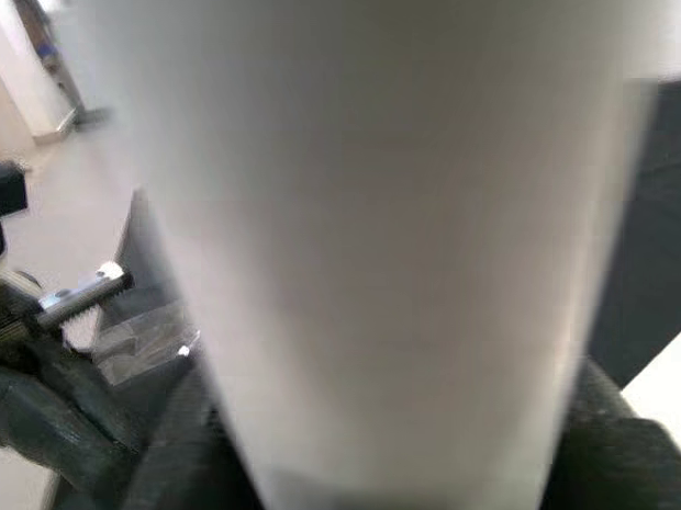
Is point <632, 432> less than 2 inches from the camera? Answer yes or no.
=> No.
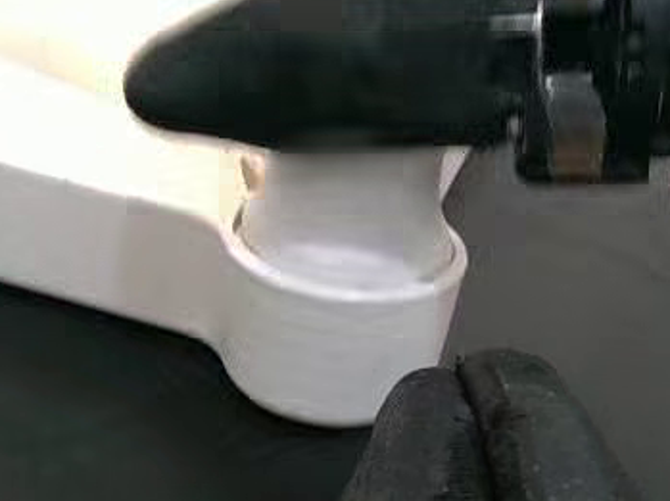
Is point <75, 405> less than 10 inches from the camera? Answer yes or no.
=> Yes.
